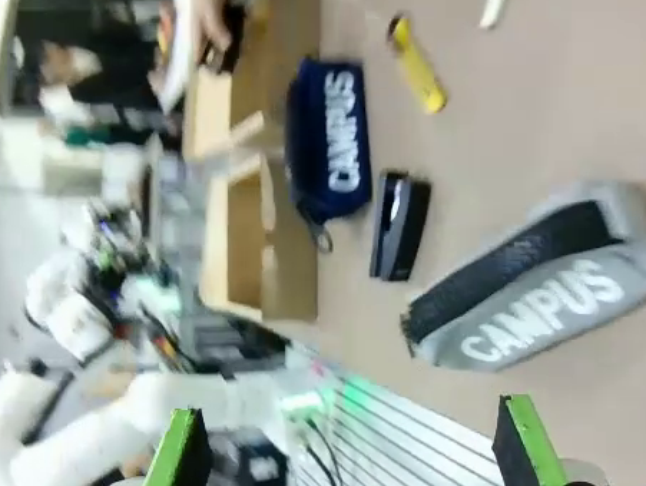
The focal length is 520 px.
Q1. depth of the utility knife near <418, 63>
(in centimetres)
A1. 53

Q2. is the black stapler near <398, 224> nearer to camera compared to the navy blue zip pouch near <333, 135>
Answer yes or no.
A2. yes

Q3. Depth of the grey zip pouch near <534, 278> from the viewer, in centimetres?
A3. 32

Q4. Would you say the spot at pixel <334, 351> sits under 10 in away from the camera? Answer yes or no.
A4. no

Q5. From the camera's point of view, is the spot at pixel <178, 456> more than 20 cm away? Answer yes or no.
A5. no

